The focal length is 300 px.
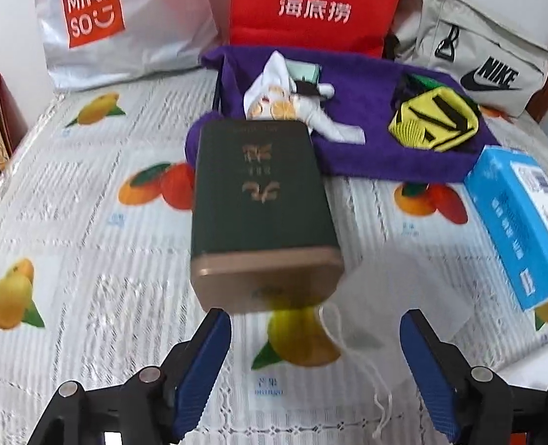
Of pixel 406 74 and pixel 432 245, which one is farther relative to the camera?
pixel 406 74

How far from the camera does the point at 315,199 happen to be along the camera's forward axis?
169mm

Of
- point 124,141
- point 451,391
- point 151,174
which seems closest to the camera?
point 451,391

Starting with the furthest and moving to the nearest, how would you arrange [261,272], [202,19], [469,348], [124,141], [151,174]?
[202,19], [124,141], [151,174], [469,348], [261,272]

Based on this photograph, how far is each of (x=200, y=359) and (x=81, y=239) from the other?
0.19 m

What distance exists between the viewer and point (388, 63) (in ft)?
1.22

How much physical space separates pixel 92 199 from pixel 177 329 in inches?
5.70

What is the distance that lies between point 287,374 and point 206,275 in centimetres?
8.2

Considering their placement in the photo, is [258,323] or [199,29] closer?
[258,323]

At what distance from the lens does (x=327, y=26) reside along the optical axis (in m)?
0.35

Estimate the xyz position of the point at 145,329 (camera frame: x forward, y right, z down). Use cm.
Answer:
(17.7, -8.6, 6.8)

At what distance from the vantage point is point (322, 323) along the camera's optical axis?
0.622 feet

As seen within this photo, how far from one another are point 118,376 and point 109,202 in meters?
0.14

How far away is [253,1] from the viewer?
32.8cm

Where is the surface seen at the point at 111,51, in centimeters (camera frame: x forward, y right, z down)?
(29.0, -20.7, -20.8)

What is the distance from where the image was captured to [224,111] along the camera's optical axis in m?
0.30

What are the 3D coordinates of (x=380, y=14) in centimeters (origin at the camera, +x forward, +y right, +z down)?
(33.0, 13.5, -29.3)

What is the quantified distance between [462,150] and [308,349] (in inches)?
10.70

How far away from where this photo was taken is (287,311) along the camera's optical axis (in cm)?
19.4

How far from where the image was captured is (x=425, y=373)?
7.7 centimetres

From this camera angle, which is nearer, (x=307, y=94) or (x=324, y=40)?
(x=307, y=94)

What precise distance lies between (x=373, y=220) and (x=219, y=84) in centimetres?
21.0

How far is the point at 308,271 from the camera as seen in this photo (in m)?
0.15
